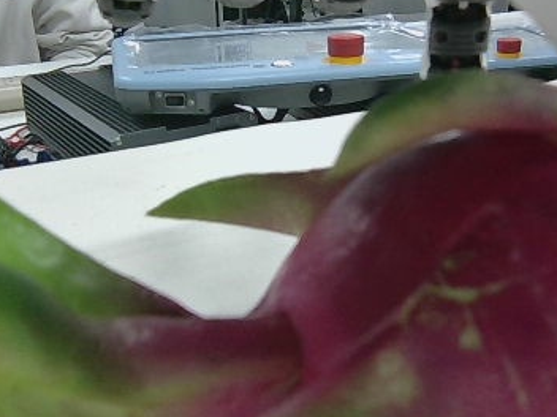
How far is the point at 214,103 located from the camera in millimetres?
533

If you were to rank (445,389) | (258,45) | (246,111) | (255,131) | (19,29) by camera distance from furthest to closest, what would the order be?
(19,29), (258,45), (246,111), (255,131), (445,389)

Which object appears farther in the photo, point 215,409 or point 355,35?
point 355,35

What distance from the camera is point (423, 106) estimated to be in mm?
120

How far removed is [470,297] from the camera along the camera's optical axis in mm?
97

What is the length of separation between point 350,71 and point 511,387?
466mm

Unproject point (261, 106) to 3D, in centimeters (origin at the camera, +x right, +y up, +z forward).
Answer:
(-1.2, 7.6, 53.9)

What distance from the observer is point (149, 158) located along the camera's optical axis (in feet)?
1.336

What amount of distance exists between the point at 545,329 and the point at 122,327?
60mm

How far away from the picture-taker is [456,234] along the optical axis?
0.101 meters

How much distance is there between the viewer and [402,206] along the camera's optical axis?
0.105m

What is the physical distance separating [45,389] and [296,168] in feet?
0.981

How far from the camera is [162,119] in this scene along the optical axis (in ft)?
1.798

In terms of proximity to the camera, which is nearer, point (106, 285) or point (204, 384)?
point (204, 384)

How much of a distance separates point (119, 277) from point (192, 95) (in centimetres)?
39.5

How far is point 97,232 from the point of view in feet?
1.057

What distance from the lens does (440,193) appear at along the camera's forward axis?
0.341ft

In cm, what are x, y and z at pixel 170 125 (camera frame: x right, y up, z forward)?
(-8.0, 6.2, 53.9)

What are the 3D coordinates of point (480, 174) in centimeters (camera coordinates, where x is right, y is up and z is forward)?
(2.9, 0.5, 10.4)

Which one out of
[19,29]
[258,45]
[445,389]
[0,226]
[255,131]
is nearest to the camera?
[445,389]

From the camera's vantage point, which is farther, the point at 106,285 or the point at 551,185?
the point at 106,285

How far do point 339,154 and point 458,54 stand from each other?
68mm
